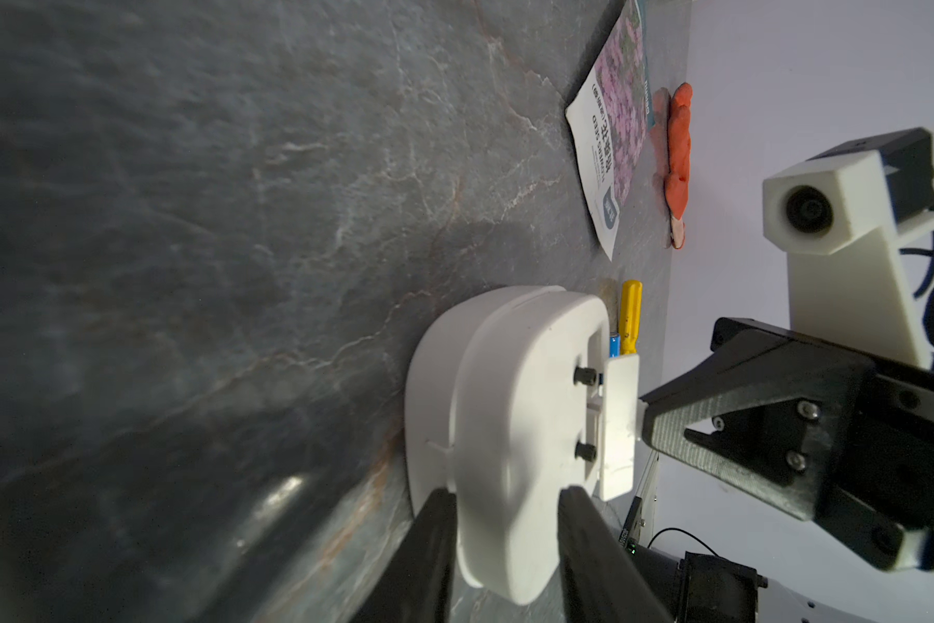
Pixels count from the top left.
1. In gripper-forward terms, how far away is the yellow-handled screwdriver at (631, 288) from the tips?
21.3 cm
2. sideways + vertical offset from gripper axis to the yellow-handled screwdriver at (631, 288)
right 11.1 cm, down 3.5 cm
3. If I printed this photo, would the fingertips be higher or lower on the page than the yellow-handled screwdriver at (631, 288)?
lower
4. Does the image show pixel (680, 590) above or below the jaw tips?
below
